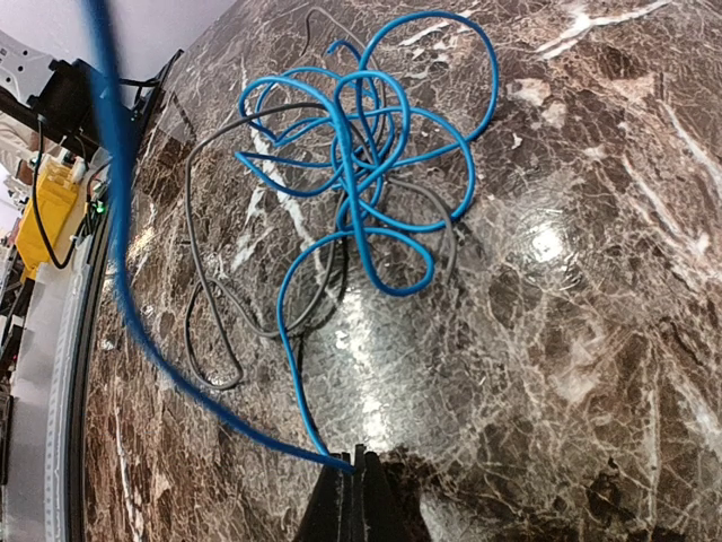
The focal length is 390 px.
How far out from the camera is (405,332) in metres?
0.11

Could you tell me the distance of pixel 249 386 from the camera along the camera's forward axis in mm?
137

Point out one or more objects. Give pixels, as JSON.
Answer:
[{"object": "thin grey cable", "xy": [211, 307]}, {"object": "tangled blue cable", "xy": [361, 136]}]

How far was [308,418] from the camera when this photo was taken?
116 mm

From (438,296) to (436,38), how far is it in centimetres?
12.0

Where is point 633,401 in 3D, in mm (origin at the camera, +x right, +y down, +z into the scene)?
(62, 28, 66)

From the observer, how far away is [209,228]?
199 millimetres

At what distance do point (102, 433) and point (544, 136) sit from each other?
0.28m

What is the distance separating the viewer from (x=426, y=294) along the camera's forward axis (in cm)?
10.8

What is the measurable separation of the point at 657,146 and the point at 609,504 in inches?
3.60

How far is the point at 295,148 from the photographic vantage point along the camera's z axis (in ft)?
0.58

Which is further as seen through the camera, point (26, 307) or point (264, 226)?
point (26, 307)

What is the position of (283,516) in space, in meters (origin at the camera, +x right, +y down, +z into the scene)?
(-0.022, 0.079, 0.107)

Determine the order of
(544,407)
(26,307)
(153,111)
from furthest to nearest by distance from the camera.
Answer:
(26,307) > (153,111) > (544,407)

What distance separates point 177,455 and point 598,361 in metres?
0.17

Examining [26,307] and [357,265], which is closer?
[357,265]

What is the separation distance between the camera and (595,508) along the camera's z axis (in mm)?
62

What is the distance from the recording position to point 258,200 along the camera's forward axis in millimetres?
179
